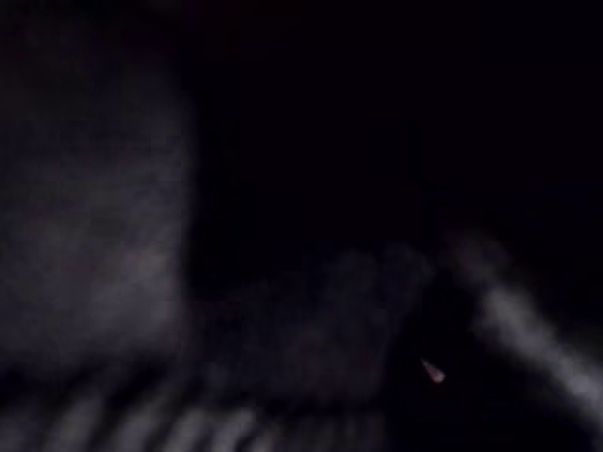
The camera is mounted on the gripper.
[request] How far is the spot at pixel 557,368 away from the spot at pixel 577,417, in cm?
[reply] 0.6 centimeters
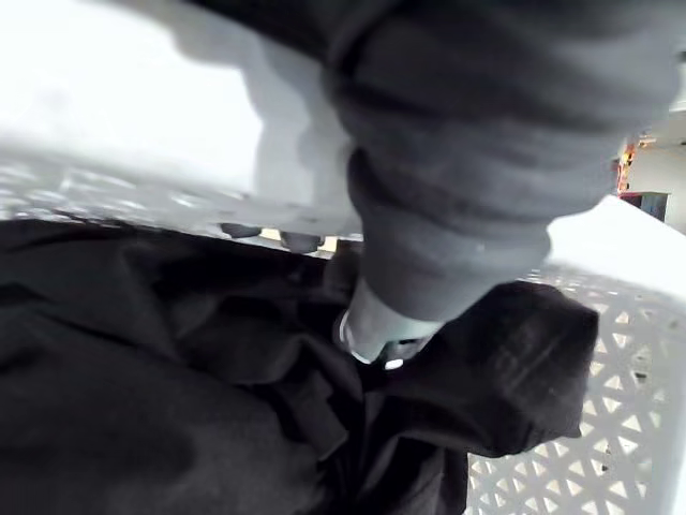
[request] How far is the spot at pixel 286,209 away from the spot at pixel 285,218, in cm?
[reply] 1.2 centimeters
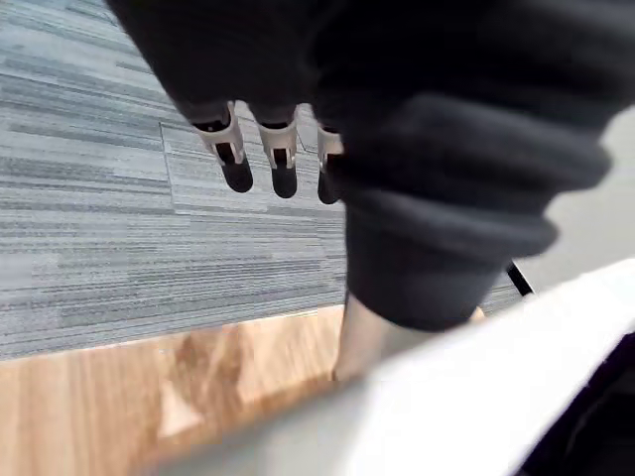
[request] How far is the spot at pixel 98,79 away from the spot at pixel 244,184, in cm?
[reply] 87.3 centimeters
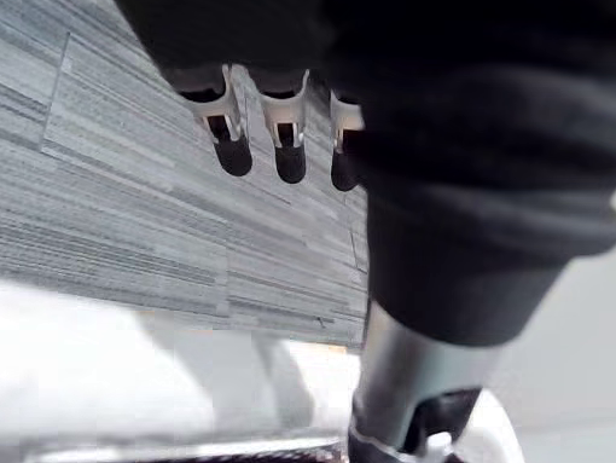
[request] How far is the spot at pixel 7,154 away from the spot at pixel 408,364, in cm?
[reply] 70.2 centimeters
